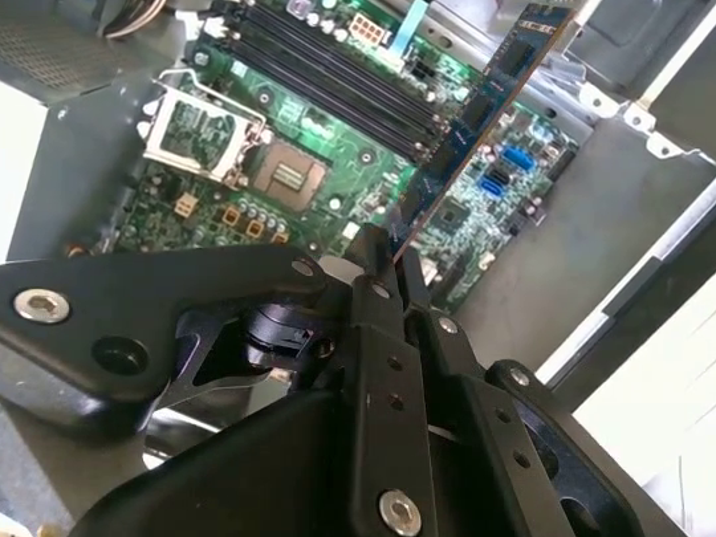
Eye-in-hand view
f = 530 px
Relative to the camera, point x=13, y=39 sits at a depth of 0.23 m.
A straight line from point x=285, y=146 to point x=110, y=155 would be 0.10 m long.
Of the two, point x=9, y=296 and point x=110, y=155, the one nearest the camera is point x=9, y=296.
